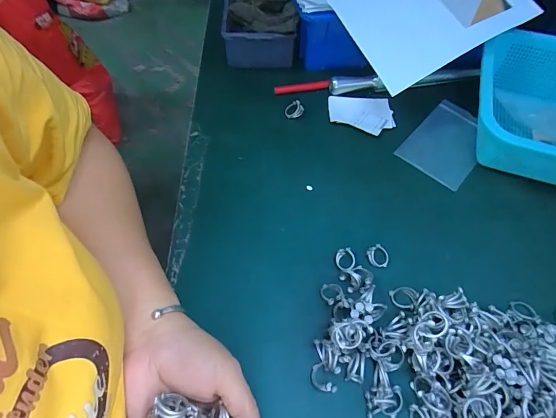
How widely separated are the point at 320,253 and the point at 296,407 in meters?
0.137

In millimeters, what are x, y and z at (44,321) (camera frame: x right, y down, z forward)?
(-112, 54, 170)

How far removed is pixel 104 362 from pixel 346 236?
24.1 cm

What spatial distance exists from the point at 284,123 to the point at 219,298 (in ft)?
0.768

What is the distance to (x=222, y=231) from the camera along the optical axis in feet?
1.202

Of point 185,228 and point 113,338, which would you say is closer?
point 113,338

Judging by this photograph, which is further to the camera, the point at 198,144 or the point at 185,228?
the point at 198,144

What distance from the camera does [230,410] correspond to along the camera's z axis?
0.232 metres

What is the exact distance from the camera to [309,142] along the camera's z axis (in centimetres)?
42.5

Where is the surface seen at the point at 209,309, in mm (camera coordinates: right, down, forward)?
(-62, 91, 320)

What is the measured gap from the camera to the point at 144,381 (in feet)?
0.778

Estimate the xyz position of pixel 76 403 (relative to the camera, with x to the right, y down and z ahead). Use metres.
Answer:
(-0.101, 0.097, 0.177)

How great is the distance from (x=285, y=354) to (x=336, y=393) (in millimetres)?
51

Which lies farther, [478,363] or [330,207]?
[330,207]

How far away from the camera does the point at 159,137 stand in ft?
5.219

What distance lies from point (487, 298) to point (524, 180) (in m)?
0.158

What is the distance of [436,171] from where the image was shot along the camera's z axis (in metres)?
0.401

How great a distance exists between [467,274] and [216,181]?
10.99 inches

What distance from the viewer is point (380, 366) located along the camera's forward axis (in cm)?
28.9

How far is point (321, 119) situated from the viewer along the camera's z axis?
1.434 ft

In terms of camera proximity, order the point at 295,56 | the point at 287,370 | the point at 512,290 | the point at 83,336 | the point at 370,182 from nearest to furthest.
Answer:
the point at 83,336, the point at 287,370, the point at 512,290, the point at 370,182, the point at 295,56

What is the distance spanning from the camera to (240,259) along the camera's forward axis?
0.350 metres

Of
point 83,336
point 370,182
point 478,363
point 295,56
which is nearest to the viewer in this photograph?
point 83,336
